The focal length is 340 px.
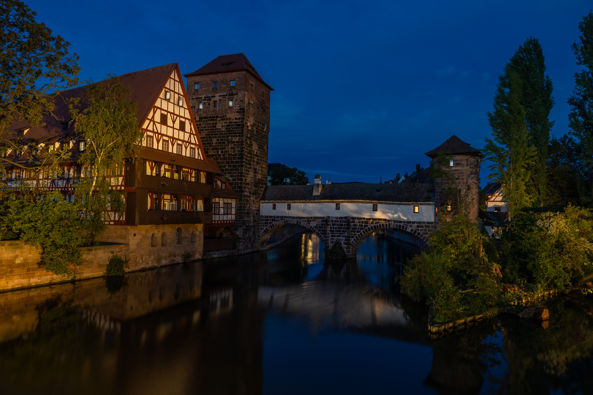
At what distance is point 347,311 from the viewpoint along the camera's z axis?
51.4ft

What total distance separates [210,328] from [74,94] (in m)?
24.4

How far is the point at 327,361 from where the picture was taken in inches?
406

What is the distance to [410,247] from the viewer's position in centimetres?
4306

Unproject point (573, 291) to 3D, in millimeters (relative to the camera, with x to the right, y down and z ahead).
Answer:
(15569, 5286, 19188)

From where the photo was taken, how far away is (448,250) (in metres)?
17.2

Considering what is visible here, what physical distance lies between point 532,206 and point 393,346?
1840cm

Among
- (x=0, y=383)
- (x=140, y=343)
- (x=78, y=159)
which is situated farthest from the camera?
(x=78, y=159)

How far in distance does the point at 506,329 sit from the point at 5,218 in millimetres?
22802

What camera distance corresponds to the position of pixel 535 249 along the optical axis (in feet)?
57.5

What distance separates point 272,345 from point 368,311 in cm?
574

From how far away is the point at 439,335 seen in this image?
40.8ft

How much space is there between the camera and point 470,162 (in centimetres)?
2639

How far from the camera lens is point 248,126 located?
106 feet

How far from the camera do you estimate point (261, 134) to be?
3453 centimetres

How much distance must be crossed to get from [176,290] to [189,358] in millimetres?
8743

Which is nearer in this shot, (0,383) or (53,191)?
(0,383)

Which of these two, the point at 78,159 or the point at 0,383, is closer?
the point at 0,383

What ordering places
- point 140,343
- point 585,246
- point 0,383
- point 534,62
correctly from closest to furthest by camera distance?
point 0,383, point 140,343, point 585,246, point 534,62

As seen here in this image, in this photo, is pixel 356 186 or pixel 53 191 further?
pixel 356 186

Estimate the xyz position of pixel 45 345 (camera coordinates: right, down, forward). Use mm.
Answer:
(-7966, 4706, 10805)

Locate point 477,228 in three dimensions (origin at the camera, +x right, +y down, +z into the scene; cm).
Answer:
(1173, 201, 2209)

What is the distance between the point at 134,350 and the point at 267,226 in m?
23.5
